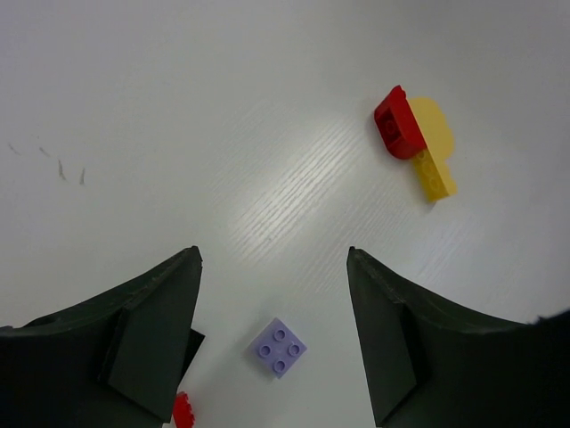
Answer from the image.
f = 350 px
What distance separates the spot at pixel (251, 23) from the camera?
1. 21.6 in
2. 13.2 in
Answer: 2
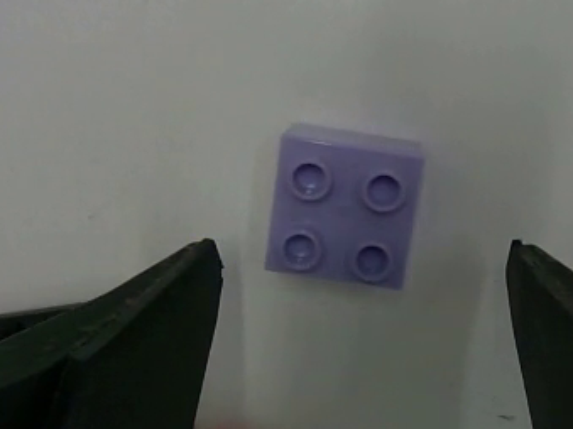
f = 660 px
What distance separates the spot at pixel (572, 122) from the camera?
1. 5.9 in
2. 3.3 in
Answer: 1
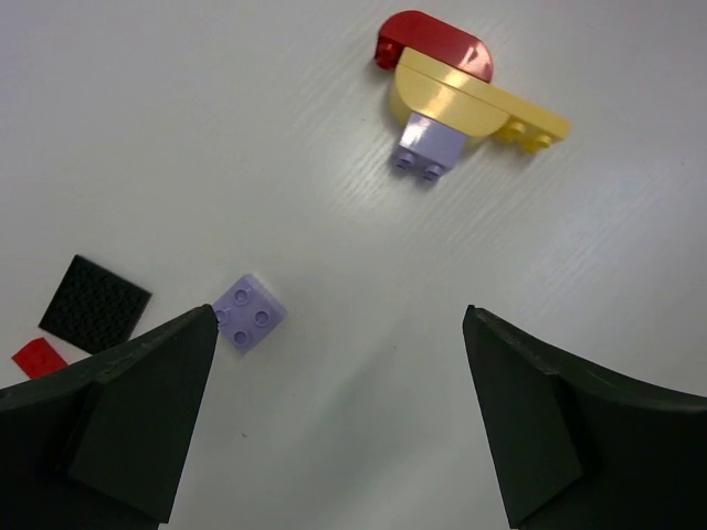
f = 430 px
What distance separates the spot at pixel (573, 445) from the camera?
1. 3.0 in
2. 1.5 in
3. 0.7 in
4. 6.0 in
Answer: 1
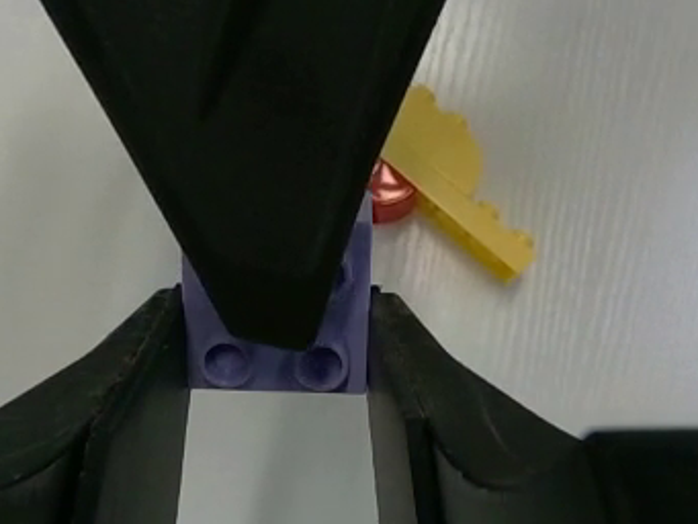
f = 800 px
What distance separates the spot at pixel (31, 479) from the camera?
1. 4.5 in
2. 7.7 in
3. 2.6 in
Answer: 3
